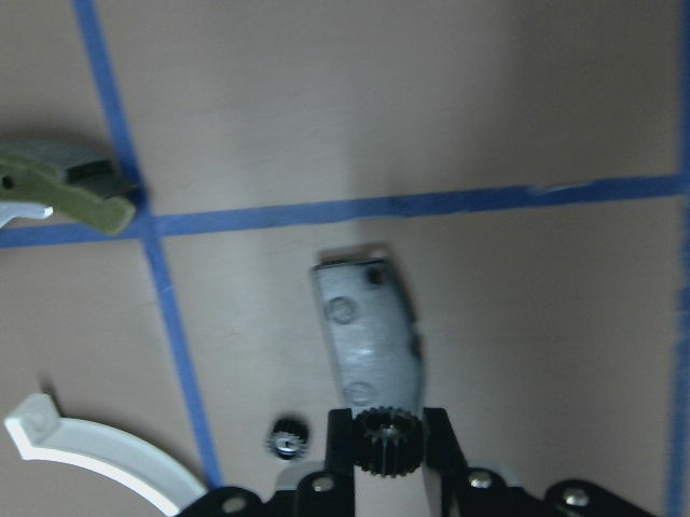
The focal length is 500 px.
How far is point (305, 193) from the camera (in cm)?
22.3
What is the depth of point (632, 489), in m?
0.253
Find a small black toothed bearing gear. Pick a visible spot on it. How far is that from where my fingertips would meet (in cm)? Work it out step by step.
Where the fingertips would meet: pixel (386, 439), depth: about 16.0 cm
Small black toothed bearing gear: pixel (389, 438), depth: about 13.8 cm
Ahead = object depth - fingertip depth = 13.8 - 16.0 = -2.2 cm
Right of the fingertips: about -0.1 cm
Down from the fingertips: about -0.8 cm
Straight-line distance = sqrt(ahead^2 + right^2 + down^2) = sqrt((-2.2)^2 + (-0.1)^2 + (-0.8)^2) = 2.3 cm
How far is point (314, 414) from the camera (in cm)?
26.0
